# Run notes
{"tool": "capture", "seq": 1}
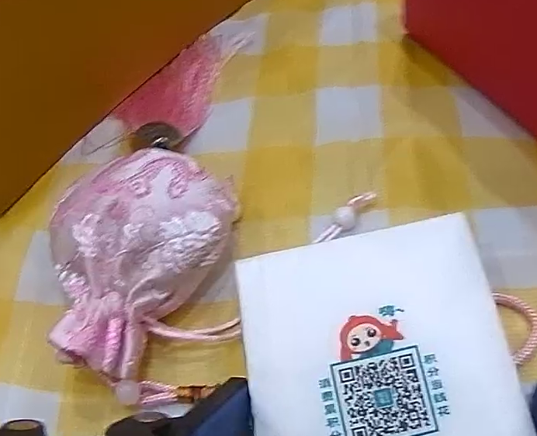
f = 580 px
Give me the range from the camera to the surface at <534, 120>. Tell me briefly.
186 millimetres from the camera.
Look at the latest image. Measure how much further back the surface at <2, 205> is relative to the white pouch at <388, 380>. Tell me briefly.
Close to 89 millimetres.
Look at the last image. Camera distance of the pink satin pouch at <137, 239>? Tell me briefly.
Roughly 162 millimetres.
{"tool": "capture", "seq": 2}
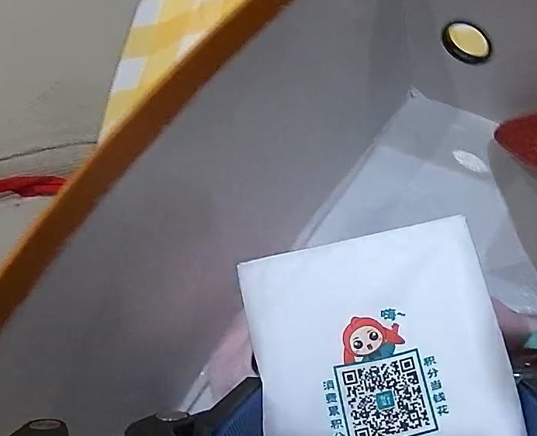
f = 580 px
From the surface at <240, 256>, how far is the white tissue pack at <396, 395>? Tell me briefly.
Straight line: 96 millimetres.
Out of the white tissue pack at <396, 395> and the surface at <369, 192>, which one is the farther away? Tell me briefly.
The surface at <369, 192> is further.
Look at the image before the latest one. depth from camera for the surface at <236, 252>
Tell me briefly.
Maybe 186 millimetres.
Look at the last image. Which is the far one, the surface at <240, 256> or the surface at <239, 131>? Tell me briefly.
That's the surface at <240, 256>.
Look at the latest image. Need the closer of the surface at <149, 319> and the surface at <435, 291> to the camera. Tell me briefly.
The surface at <435, 291>, it seems.
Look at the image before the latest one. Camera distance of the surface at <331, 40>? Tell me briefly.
I'd estimate 244 millimetres.
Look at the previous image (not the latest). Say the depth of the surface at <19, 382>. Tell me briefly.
Close to 170 millimetres.
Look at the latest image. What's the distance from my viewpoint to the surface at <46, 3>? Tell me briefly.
Close to 429 millimetres.
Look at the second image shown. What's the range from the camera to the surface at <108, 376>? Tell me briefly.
It's about 172 millimetres away.
